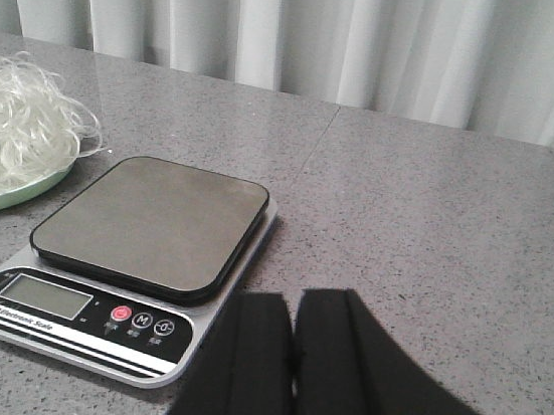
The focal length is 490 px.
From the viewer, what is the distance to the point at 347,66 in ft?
2.178

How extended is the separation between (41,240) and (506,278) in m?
0.351

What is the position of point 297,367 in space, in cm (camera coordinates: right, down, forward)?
(0.4, 2.8, 8.8)

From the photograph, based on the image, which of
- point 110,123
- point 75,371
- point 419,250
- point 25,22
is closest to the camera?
point 75,371

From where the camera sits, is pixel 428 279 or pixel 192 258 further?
pixel 428 279

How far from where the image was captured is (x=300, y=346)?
3.66 inches

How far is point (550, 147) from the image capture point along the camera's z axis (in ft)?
2.066

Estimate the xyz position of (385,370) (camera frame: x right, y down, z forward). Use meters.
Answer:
(0.017, 0.026, 0.079)

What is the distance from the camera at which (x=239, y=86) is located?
0.705 meters

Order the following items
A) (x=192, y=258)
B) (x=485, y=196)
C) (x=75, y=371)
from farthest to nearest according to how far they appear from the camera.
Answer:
1. (x=485, y=196)
2. (x=192, y=258)
3. (x=75, y=371)

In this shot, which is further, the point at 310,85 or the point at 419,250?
the point at 310,85

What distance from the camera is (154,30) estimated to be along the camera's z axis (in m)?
0.765

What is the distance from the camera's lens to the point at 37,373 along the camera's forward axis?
0.293 meters

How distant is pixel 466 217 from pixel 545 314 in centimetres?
12.4

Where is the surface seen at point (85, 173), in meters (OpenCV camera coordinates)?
(-0.183, -0.033, 0.478)

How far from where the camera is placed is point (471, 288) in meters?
0.390

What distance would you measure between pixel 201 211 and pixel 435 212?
0.232 m

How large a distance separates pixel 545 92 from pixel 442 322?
1.368 ft

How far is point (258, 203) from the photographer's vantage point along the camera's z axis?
395mm

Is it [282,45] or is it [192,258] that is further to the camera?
[282,45]

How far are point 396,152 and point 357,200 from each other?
0.421ft

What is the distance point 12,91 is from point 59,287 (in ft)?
0.658

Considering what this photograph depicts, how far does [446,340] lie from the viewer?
0.343 meters
